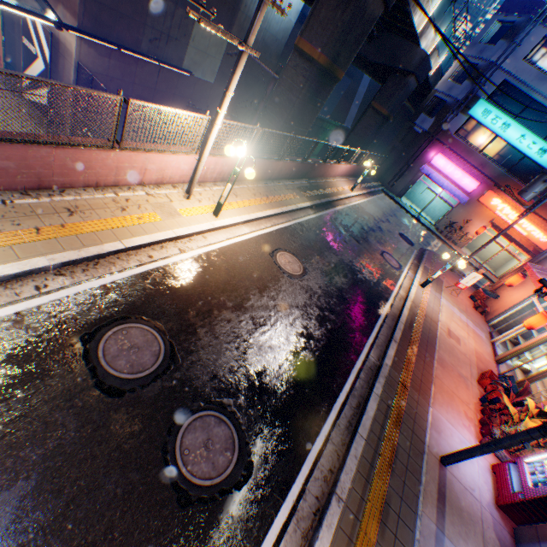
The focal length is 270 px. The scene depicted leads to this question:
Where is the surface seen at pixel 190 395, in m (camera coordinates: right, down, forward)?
(-1.46, 2.13, 4.79)

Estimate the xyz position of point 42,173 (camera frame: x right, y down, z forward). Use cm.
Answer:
(-470, -202, 556)

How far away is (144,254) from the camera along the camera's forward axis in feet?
20.8

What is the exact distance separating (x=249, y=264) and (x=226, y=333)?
267cm

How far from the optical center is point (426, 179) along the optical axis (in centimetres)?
2908

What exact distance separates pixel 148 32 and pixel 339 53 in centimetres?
1074

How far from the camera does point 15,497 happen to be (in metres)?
3.09

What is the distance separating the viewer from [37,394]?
3.76 metres

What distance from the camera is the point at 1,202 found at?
5160mm

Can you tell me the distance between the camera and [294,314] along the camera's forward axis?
302 inches

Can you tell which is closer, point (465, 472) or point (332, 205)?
point (465, 472)

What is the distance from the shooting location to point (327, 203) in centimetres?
1576

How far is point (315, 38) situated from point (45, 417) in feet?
49.1

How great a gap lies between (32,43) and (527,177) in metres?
34.9

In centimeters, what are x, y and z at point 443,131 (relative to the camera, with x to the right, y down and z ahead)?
(1520, -1275, 2450)

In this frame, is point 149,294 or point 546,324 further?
point 546,324

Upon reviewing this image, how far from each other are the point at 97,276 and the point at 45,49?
15451 mm

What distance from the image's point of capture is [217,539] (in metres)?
3.71

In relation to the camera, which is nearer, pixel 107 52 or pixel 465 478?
pixel 465 478

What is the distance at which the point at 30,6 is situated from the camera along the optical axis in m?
14.3

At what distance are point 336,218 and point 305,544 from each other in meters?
13.2

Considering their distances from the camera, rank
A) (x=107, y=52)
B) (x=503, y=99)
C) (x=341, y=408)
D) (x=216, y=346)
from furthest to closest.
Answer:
1. (x=503, y=99)
2. (x=107, y=52)
3. (x=341, y=408)
4. (x=216, y=346)

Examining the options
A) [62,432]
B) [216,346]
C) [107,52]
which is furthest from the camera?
[107,52]
